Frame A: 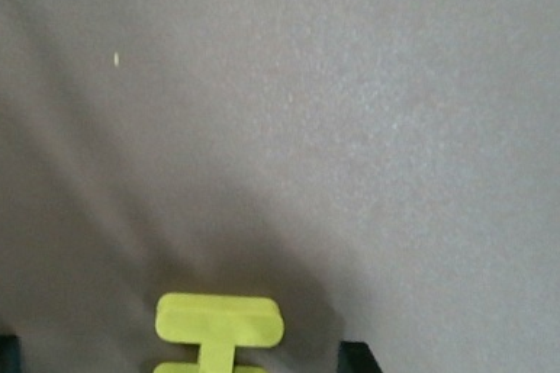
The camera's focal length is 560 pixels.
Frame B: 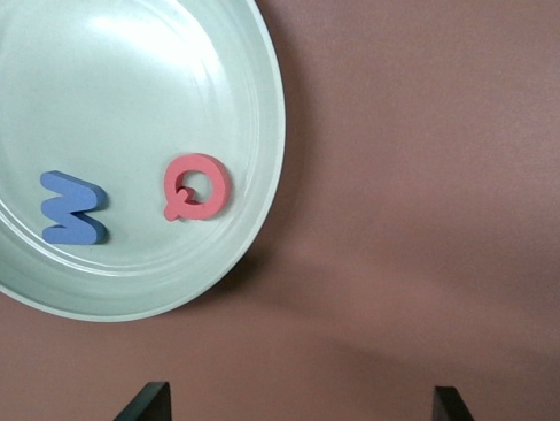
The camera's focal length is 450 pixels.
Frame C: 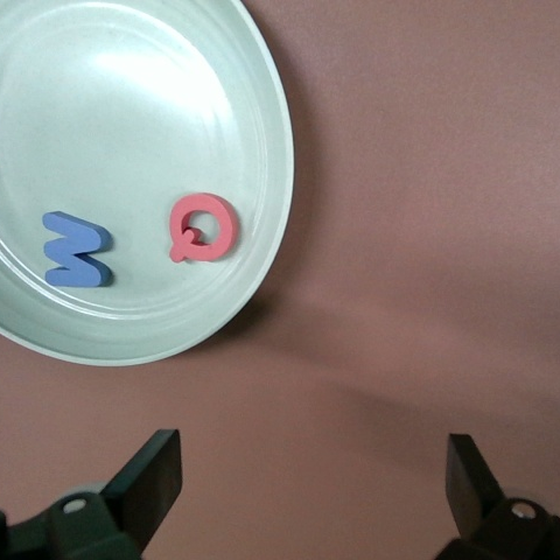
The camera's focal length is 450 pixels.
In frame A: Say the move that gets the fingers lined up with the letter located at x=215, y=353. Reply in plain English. About 10 mm to the right and 17 mm up.
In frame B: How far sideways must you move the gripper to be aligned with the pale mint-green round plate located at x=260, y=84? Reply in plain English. Around 22 mm to the left.
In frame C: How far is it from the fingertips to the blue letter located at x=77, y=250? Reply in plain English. 160 mm.
